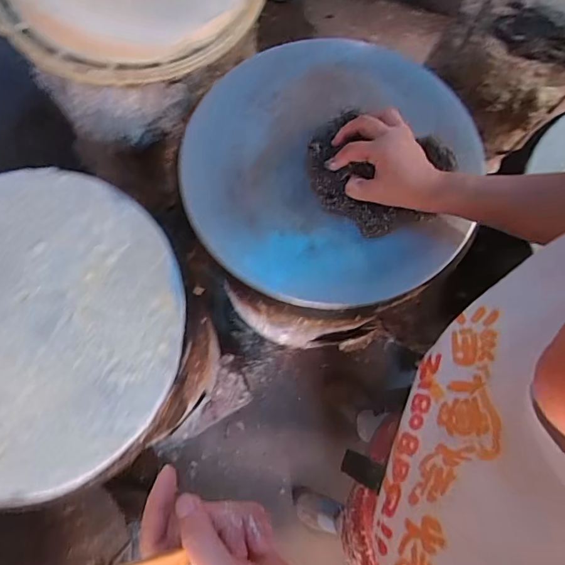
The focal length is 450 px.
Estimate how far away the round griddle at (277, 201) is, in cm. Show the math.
Edges: (177, 170), (486, 170)
Physical size ≈ 38.6 cm
Size in pixels = 486 - 177 = 309 px
Depth = focal length × physical size / size in pixels = 450 × 38.6 / 309 = 56.2 cm
